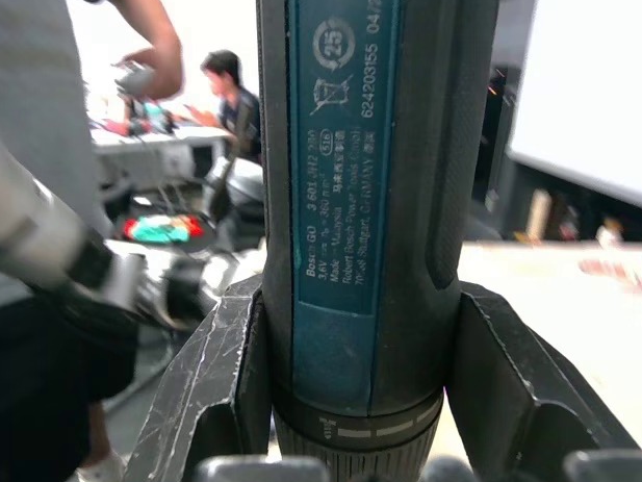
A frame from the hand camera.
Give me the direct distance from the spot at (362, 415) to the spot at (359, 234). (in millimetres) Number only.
36
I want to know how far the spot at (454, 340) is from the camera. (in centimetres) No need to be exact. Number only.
8
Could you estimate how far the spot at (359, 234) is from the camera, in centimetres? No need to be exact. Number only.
6
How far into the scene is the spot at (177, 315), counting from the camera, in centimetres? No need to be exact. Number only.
32
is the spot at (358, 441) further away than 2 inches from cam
Yep.
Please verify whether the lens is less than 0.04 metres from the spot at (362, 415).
Nope.
